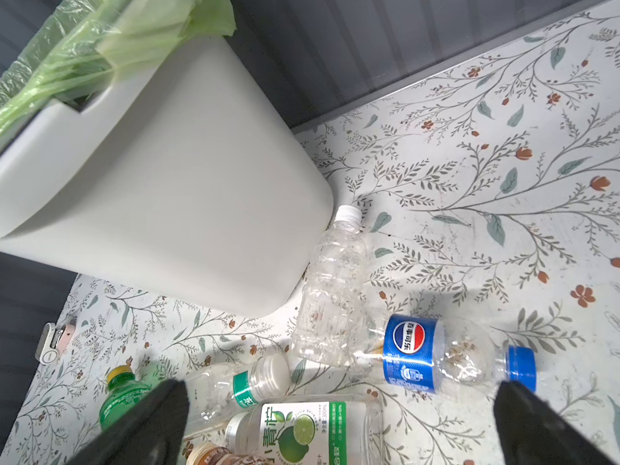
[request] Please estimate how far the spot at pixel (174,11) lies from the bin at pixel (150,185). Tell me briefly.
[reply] Best guess: 0.110 meters.
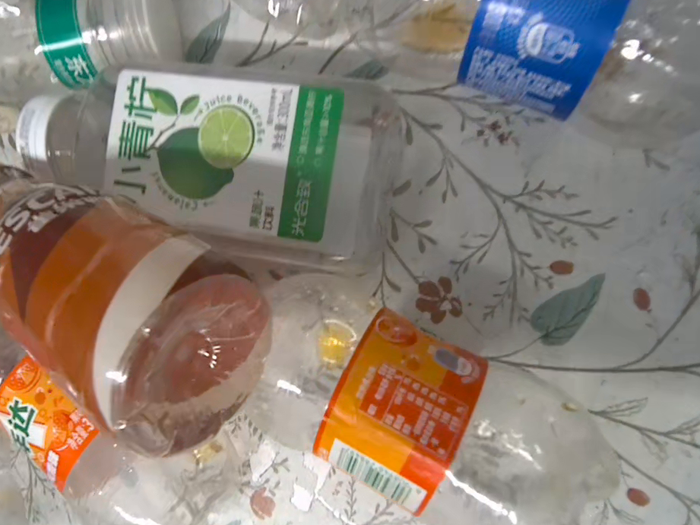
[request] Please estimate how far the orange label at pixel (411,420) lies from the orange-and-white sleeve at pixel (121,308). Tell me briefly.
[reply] Best guess: 0.090 meters.
